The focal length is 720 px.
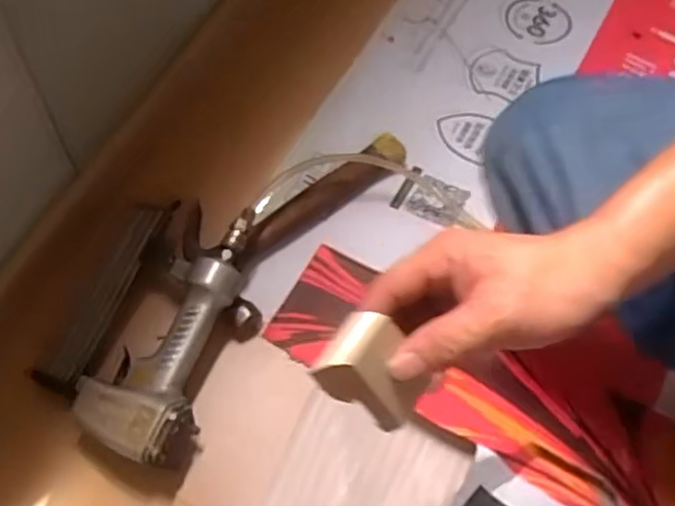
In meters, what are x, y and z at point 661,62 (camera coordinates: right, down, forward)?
(0.430, -0.253, 0.980)

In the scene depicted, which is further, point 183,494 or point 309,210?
point 309,210

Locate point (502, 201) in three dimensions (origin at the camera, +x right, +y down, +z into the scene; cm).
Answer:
(13.4, -4.2, 59.4)

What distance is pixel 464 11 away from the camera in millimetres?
1002

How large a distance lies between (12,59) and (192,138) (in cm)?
25.5

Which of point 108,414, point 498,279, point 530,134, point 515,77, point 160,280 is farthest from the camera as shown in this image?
point 515,77

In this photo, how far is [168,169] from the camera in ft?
2.68

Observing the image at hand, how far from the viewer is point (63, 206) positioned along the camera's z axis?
743mm

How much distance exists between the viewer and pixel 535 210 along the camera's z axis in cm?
55.5

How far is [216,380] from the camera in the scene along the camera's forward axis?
2.396 ft

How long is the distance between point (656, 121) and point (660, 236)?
0.535 feet

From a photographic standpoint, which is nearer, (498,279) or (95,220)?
(498,279)

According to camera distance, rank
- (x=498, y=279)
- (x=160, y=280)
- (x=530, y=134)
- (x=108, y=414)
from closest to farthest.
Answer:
(x=498, y=279) → (x=530, y=134) → (x=108, y=414) → (x=160, y=280)

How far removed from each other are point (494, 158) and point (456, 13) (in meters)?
0.48

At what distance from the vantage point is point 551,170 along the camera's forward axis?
0.54 metres

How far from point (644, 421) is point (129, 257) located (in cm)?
54.7

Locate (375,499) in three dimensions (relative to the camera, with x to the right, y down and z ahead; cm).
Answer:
(3.5, 23.0, 66.9)

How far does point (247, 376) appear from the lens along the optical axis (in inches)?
28.78

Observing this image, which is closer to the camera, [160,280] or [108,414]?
[108,414]

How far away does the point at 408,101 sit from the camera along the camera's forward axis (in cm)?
89.6

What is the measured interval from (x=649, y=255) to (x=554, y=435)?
351mm

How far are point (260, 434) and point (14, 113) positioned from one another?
0.38 meters

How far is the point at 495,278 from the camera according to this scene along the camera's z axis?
0.39 m
